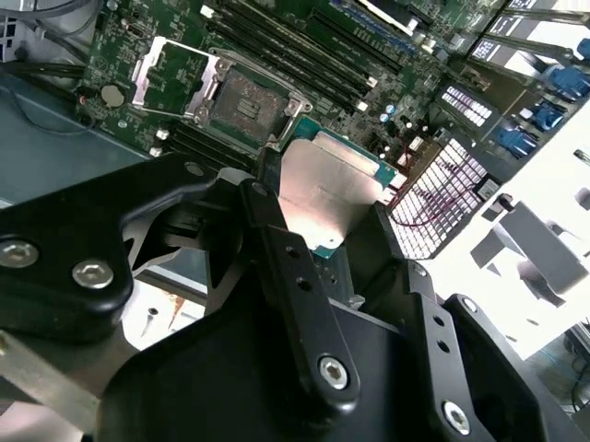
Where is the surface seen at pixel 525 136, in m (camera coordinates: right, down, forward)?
(0.144, -0.052, 0.226)

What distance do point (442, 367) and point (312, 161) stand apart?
87 mm

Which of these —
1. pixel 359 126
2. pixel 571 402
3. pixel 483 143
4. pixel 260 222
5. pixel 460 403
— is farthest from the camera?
pixel 571 402

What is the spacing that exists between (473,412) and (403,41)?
0.306 m

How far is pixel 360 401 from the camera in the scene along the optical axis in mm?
67

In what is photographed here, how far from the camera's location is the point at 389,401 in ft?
0.231

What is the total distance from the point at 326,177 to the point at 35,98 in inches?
13.13

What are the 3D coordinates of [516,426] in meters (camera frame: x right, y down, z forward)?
(0.050, 0.047, 0.081)

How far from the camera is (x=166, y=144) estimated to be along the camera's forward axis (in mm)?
350

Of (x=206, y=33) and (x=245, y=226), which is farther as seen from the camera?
(x=206, y=33)

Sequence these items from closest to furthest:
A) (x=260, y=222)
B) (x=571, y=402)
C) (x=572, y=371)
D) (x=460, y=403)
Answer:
(x=460, y=403) → (x=260, y=222) → (x=572, y=371) → (x=571, y=402)

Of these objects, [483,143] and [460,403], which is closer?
[460,403]

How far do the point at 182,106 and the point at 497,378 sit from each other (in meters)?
0.328

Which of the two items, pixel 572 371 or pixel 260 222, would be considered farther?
pixel 572 371

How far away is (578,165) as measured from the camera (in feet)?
1.231

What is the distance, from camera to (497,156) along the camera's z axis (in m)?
0.243

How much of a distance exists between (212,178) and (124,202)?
0.030m

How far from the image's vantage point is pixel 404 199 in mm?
339

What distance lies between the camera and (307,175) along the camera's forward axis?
0.470 feet

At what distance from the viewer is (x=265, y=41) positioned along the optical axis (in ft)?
1.008

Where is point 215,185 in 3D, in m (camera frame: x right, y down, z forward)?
(-0.024, -0.010, 0.112)

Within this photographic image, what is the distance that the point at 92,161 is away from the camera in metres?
0.314

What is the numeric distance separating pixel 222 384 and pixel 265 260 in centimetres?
3.0
